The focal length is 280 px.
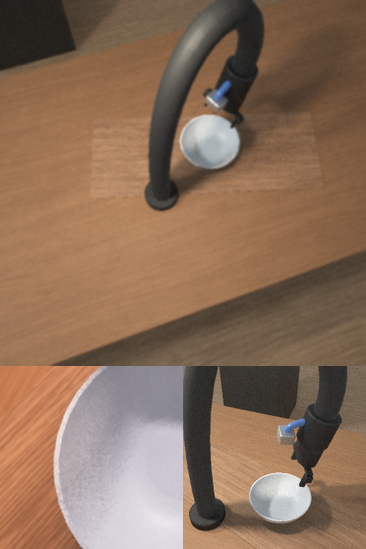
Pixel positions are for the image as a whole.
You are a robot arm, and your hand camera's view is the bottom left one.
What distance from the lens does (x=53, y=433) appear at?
0.248 metres

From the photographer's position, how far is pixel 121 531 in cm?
20.3

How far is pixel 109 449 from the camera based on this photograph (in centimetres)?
21.7

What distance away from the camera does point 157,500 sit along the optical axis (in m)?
0.215

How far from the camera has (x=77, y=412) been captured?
0.194 metres
